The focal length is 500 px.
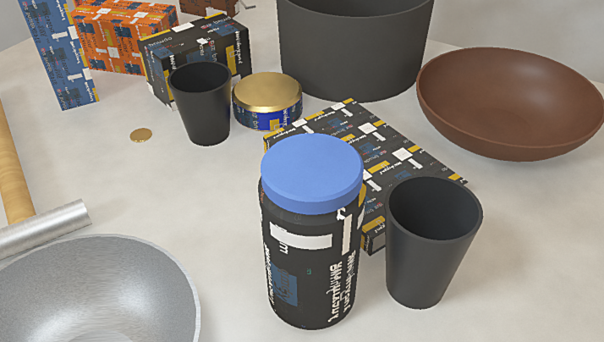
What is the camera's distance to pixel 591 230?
476 mm

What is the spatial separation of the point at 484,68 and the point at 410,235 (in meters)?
0.371

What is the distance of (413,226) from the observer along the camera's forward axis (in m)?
0.422

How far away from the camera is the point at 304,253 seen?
1.089 ft

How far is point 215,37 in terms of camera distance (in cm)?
61.7

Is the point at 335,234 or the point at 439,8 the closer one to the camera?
the point at 335,234

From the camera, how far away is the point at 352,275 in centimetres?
37.3

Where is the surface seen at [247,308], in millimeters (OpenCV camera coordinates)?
(-45, 114, 417)

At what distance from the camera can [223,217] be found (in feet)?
1.621

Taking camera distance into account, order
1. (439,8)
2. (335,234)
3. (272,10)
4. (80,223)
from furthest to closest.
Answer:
(439,8) > (272,10) > (80,223) > (335,234)

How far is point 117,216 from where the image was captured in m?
0.496

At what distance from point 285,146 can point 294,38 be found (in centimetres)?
30.9

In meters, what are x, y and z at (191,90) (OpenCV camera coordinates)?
(-0.127, -0.093, 0.579)

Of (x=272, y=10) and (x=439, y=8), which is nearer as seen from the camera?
(x=272, y=10)

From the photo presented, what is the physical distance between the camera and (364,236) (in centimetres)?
45.0

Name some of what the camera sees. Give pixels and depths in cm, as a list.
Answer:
- hammer [13, 197]: 48.1 cm
- box [193, 46]: 60.0 cm
- jar [311, 228]: 31.5 cm

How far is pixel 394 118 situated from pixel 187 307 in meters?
0.352

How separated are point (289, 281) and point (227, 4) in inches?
22.30
